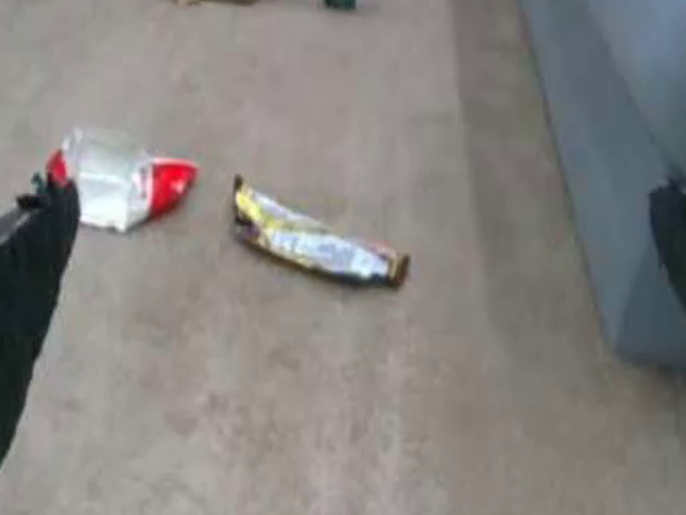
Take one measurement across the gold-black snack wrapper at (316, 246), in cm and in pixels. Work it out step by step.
True span ~ 19.2 cm
Opposite edges: (233, 206), (398, 285)
Span in the image = sqrt((398 - 233)**2 + (285 - 206)**2) = 183 px
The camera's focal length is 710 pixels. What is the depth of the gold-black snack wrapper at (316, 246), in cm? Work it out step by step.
Depth = focal length * true span / span in the image = 710 * 19.2 / 183 = 74.5 cm
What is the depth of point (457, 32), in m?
1.153
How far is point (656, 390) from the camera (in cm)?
66.5
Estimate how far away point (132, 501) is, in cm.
55.4
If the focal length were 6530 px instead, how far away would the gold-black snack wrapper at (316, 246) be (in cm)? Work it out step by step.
Depth = focal length * true span / span in the image = 6530 * 19.2 / 183 = 685.1 cm
